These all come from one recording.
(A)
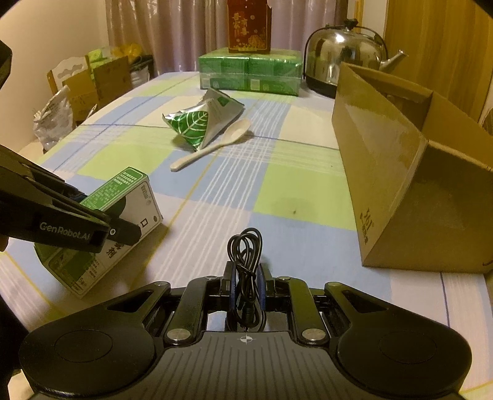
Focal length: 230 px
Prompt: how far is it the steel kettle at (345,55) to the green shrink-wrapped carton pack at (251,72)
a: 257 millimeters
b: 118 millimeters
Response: a

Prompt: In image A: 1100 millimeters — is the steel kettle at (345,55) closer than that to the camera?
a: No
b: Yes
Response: b

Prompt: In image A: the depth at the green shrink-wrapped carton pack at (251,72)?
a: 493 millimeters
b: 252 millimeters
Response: a

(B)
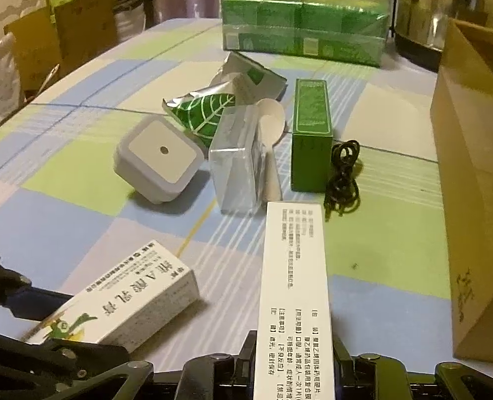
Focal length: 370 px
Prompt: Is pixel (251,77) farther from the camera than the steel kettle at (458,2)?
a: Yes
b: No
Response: b

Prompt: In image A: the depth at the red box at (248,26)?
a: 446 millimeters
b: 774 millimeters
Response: a

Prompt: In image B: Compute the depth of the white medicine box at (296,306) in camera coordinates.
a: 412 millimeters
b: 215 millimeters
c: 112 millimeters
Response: c

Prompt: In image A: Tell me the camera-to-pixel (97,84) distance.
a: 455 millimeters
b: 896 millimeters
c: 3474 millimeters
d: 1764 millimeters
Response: b

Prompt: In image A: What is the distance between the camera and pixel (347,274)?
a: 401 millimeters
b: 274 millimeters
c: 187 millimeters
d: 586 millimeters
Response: c

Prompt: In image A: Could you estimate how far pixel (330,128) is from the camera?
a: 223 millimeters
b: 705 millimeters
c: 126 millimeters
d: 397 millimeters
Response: d

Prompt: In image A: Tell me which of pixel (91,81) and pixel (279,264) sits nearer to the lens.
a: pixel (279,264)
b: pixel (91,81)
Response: a

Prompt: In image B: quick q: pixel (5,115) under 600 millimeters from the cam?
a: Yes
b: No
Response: b

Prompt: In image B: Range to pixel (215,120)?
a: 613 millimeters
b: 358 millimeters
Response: b

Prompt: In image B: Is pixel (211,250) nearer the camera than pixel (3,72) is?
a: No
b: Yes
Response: b

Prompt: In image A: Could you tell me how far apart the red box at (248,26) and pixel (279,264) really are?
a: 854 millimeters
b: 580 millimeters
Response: b

